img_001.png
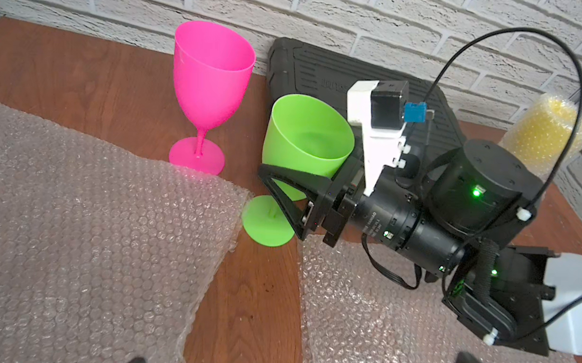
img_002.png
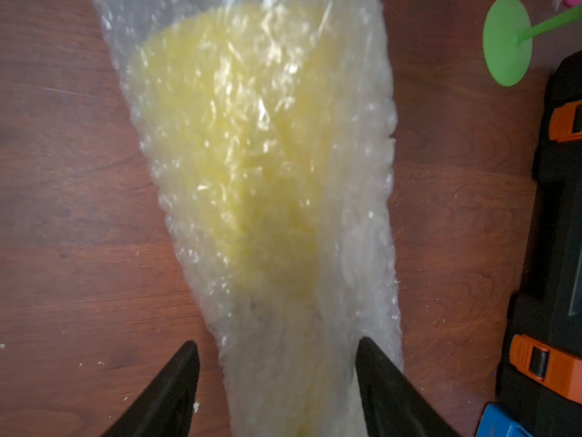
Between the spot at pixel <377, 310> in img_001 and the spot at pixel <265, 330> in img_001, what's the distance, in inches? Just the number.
5.5

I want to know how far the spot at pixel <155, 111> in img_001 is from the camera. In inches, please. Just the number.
18.3

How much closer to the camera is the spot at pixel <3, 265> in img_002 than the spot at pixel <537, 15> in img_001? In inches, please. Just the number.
19.1

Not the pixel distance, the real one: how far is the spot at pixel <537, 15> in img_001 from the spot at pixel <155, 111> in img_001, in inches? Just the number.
28.1

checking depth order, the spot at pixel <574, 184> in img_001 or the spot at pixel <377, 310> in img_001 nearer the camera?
spot at pixel <377, 310> in img_001

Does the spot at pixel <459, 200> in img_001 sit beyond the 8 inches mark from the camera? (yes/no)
yes

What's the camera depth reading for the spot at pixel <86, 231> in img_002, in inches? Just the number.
4.7

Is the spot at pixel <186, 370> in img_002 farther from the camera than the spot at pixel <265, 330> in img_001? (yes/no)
no

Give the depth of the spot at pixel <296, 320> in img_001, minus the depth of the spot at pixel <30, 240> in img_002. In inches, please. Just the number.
9.2

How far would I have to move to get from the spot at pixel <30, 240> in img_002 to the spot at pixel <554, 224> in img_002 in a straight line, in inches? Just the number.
16.5

